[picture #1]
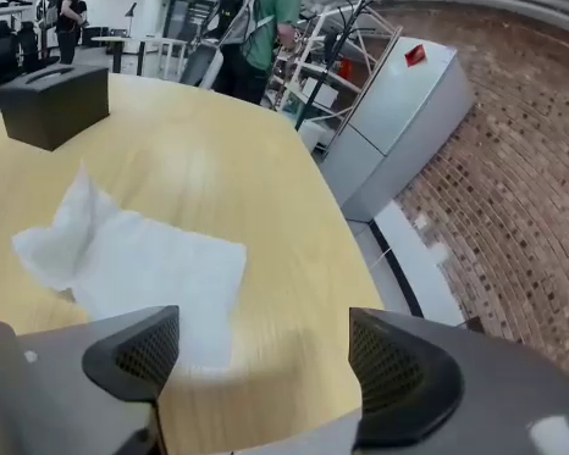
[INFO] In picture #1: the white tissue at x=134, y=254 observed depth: 104 mm
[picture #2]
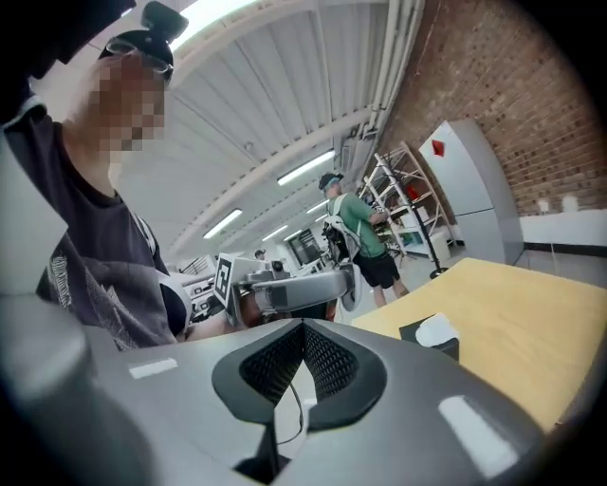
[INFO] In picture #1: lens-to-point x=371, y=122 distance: 1177 mm
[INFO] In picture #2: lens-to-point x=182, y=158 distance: 1308 mm
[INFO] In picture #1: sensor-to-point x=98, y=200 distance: 107 mm
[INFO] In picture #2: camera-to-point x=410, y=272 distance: 2035 mm
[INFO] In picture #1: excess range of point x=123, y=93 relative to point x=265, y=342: 101 mm
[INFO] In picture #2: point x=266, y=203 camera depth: 3818 mm
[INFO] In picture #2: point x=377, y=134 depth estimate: 2141 mm
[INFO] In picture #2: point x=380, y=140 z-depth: 2342 mm
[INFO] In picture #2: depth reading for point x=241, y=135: 1520 mm
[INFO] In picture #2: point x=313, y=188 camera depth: 4238 mm
